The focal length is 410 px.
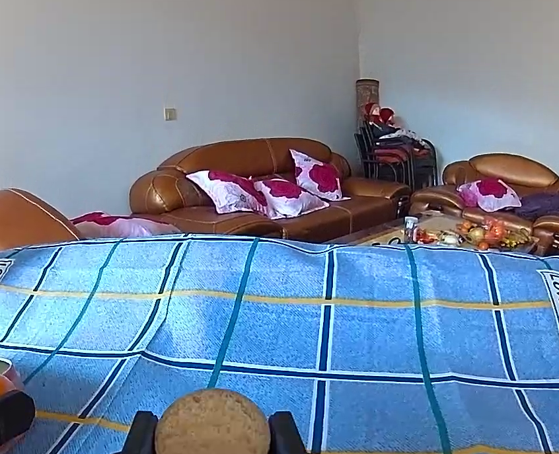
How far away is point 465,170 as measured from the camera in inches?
137.65

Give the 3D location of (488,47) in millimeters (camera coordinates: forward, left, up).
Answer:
(3426, -2137, 1902)

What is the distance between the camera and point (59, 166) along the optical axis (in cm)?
219.3

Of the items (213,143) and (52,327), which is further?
(213,143)

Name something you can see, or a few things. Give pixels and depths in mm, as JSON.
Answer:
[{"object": "dark halved fruit", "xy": [213, 451], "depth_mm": 92}]

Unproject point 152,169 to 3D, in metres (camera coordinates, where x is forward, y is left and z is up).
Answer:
(2.686, 0.852, 0.417)

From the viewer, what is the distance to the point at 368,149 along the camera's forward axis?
157.39 inches

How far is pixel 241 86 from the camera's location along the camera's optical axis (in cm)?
319.7

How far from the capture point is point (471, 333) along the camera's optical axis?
30.5 cm

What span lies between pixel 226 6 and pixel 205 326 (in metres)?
3.327

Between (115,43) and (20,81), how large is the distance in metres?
0.694

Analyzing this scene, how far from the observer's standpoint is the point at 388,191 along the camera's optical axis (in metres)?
3.305

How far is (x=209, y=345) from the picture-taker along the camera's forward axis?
302 mm

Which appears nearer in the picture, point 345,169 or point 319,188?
point 319,188

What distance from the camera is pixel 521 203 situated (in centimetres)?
286.3

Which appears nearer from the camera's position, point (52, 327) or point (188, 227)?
point (52, 327)

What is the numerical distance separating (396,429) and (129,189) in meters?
2.606

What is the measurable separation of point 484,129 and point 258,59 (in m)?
2.244
